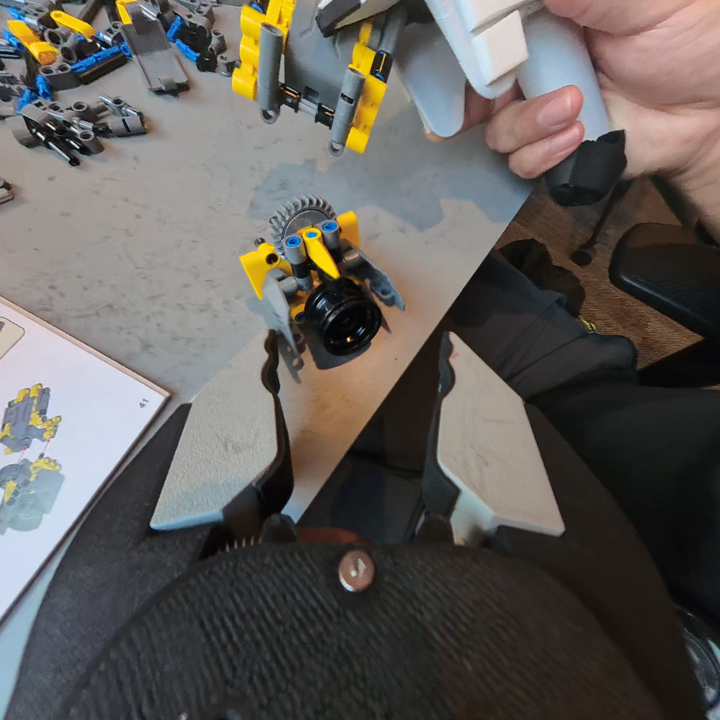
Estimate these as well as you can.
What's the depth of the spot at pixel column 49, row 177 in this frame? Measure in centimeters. Around 16.1cm.
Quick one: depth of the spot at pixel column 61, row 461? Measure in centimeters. Depth: 12.5cm.
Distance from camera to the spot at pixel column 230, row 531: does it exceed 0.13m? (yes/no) no
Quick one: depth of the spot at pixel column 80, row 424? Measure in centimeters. Its depth is about 13.0cm.
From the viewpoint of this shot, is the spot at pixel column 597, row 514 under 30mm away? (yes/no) no
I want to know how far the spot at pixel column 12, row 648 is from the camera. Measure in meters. Depth: 0.108m.
